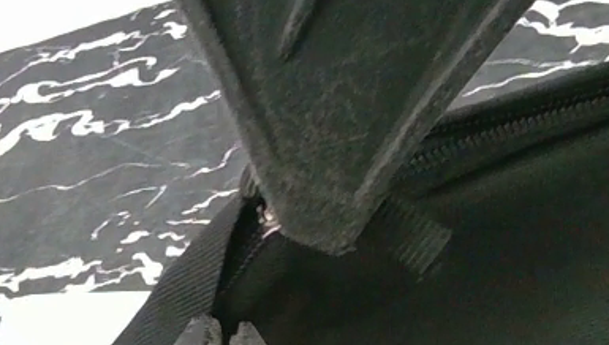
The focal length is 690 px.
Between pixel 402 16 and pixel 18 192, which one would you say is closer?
pixel 402 16

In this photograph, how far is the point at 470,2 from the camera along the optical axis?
0.300ft

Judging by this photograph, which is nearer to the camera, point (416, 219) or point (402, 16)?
point (402, 16)

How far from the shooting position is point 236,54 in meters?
0.10

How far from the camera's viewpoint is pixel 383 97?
100 mm

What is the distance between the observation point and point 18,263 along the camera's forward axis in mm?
357

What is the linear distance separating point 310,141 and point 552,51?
283 mm

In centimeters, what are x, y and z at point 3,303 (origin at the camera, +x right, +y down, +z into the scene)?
(-15.8, 6.8, 34.0)

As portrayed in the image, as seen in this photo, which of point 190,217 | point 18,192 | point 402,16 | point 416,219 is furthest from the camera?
point 18,192

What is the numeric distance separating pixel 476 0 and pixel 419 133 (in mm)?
20

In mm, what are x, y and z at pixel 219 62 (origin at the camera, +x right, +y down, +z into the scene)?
(-12, -15, 98)

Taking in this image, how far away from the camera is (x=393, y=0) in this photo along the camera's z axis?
3.64 inches

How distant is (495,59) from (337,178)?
27.5cm

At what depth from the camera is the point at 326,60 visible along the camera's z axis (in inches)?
3.85

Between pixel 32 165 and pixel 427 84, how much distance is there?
36.0 centimetres

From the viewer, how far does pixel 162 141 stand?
390 mm

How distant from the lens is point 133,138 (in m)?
0.40

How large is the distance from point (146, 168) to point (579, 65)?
22.6 centimetres

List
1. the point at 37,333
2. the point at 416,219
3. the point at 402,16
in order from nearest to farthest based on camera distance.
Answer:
the point at 402,16, the point at 416,219, the point at 37,333

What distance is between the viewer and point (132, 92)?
0.43 m

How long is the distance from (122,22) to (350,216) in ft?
1.35

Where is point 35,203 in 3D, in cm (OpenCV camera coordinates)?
(-15.7, 1.8, 38.6)

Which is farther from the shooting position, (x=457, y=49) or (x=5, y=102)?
(x=5, y=102)
